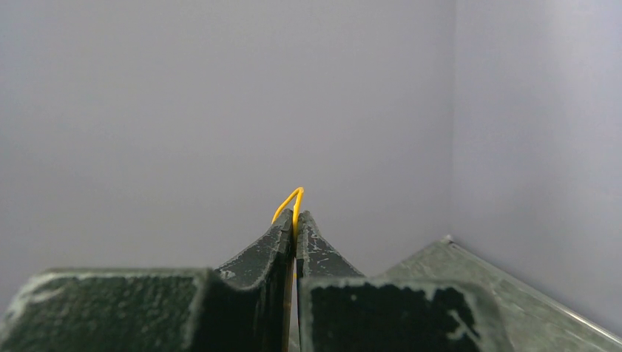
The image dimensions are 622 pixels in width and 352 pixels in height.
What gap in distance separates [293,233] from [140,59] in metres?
0.509

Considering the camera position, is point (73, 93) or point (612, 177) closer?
point (73, 93)

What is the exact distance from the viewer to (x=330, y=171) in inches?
29.65

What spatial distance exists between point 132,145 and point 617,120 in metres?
0.869

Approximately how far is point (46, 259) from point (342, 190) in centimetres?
59.1

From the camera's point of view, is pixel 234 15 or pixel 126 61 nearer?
pixel 126 61

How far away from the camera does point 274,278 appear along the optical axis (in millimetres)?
77

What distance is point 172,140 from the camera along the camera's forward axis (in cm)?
56.4

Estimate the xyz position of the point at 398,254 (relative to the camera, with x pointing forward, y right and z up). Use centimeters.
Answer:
(97.2, 26.7, -24.1)

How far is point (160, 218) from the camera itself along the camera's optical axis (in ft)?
1.973

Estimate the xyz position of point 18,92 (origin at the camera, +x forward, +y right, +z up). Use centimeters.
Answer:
(44.3, -41.0, 11.8)

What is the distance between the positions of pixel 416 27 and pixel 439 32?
80 mm

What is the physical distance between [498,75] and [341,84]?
14.94 inches

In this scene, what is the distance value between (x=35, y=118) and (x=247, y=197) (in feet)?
1.201

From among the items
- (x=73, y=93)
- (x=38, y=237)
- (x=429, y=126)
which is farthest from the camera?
(x=429, y=126)

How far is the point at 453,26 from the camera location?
79.0 centimetres

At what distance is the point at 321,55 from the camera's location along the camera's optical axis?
2.124 feet

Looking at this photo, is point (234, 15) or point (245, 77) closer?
point (234, 15)

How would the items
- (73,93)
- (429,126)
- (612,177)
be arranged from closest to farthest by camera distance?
(73,93)
(612,177)
(429,126)

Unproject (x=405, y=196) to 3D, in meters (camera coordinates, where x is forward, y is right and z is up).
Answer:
(0.903, 0.268, -0.058)

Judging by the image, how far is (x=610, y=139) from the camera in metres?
0.602

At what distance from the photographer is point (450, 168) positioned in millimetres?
957

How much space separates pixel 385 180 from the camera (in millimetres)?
848
